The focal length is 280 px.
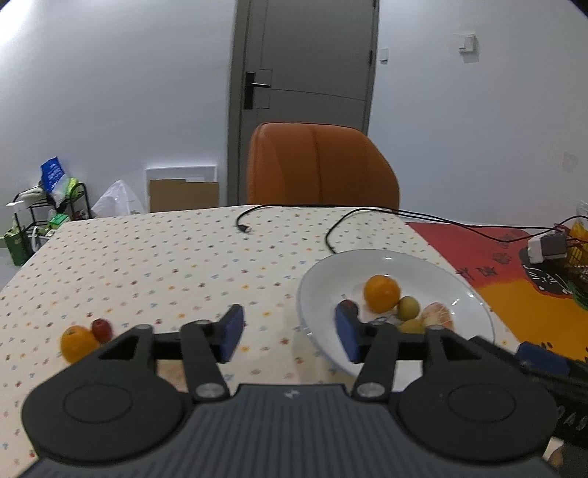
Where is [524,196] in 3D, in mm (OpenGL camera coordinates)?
(754, 161, -635)

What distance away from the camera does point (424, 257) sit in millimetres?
404

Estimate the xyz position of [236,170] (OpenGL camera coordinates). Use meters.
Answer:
(-0.340, 0.469, -1.618)

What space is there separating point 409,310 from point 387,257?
3.29 inches

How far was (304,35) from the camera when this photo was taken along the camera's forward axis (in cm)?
127.8

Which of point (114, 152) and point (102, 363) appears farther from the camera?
point (114, 152)

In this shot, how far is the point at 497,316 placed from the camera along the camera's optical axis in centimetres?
27.3

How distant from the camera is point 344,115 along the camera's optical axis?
157.9 centimetres

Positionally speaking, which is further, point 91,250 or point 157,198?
point 157,198

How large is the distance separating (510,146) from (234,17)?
1.54 m

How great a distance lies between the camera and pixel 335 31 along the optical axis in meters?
1.29

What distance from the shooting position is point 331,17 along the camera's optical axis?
1234mm

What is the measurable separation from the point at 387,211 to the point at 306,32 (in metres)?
1.40

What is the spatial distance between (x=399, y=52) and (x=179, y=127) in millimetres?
1355

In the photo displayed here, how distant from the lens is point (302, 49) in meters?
1.32

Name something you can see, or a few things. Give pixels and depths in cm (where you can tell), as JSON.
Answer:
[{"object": "charger", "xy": [548, 246]}, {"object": "red apple", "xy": [102, 329], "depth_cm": 20.7}, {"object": "orange chair", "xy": [320, 166], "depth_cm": 70.7}]

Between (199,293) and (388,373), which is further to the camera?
(199,293)

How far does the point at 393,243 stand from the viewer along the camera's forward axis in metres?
0.44
